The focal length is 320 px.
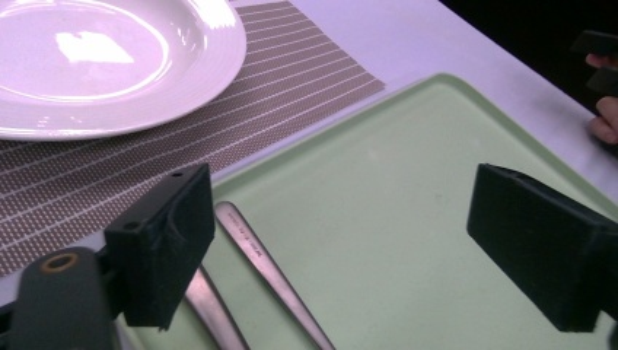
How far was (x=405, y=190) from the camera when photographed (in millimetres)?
234

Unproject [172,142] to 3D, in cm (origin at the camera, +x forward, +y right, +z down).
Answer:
(19.4, -8.3, -2.0)

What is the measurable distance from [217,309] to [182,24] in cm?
20.3

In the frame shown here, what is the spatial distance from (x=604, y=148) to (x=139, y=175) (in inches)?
20.35

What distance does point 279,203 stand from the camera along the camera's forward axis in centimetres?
19.1

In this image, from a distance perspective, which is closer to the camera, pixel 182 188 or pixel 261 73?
pixel 182 188

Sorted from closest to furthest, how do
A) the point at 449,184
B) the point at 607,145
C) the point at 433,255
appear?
the point at 433,255 < the point at 449,184 < the point at 607,145

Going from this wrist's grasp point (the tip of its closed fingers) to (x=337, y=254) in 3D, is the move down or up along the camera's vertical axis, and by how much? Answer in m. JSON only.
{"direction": "down", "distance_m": 0.040}

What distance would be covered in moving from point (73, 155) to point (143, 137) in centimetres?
3.6

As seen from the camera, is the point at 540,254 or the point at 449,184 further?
the point at 449,184

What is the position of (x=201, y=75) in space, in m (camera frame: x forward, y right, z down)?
(0.194, -0.065, -0.061)

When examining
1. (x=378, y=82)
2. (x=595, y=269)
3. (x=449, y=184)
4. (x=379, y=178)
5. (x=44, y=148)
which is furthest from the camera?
(x=378, y=82)

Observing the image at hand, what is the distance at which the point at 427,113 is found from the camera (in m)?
0.307

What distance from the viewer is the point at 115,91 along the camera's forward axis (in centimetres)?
19.4

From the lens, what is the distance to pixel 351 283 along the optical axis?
177mm

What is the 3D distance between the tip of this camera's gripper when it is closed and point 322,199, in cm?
9.2

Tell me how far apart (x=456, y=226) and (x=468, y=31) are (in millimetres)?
394

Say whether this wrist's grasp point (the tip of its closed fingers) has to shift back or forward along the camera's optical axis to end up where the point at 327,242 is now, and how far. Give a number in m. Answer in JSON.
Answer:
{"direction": "forward", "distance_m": 0.074}

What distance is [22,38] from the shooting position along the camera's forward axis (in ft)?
0.636

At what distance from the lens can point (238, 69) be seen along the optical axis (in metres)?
0.199

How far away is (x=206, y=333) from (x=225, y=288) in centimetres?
2.1

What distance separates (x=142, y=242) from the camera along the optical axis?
0.061 meters

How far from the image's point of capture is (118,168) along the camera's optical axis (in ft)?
0.566

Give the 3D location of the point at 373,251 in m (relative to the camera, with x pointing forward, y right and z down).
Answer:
(0.194, 0.041, 0.048)

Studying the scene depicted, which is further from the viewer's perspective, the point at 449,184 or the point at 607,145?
the point at 607,145

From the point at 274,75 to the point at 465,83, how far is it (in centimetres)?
22.1

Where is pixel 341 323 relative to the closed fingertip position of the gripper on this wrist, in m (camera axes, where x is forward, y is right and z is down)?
(0.050, 0.007, 0.070)
